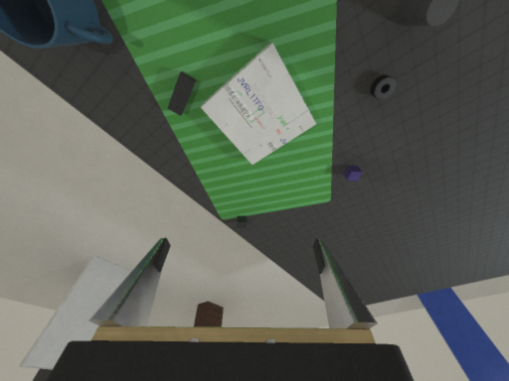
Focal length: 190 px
(1) Would moving the gripper 10cm in its pointing direction leave it still before the block at x=181, y=93? Answer in JSON.
Solution: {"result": true}
(2) State the lateral offset of the mug at x=40, y=24 with respect to the gripper tips. [cm] Answer in JSON. Use signs: + is right.
Solution: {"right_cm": -30.2}
(3) Distance of the block at x=242, y=221 from the gripper fingertips in cm? Answer in JSON.
Solution: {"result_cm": 43.7}
(4) What's the lateral misalignment of the box at x=259, y=106 relative to the jaws in cm? Answer in JSON. Positive means right.
Solution: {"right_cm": 1.7}
(5) What lateral correction lines the TCP up with the gear at x=386, y=88 in cm? Answer in JSON. Count right as positive.
Solution: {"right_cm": 24.6}
(6) L/R offset to the block at x=181, y=93 from the tips in cm? Answer in JSON. Count right as positive.
Solution: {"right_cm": -12.4}
(7) The spot at x=394, y=31: nearer than 20cm to the end effector's fingertips? Answer in JSON.
Solution: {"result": false}
